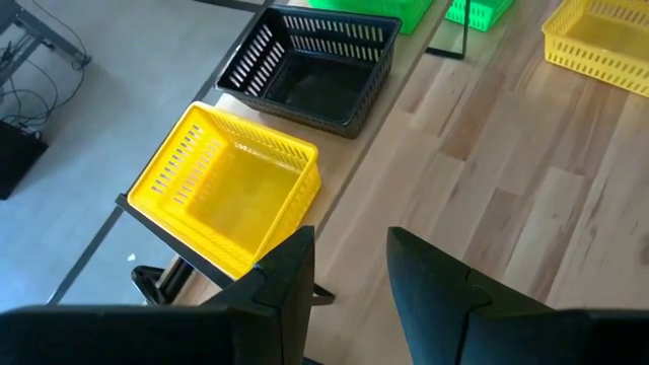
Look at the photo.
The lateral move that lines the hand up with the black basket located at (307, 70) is 3.4 cm to the left.
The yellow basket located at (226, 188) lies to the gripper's left.
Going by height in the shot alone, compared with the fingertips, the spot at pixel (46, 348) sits lower.
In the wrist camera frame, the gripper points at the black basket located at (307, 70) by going up.
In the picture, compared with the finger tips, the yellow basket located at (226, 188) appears higher.
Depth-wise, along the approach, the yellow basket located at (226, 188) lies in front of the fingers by 22.9 cm.
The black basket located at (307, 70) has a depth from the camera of 38.2 cm.
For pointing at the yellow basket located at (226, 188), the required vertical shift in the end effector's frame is down.
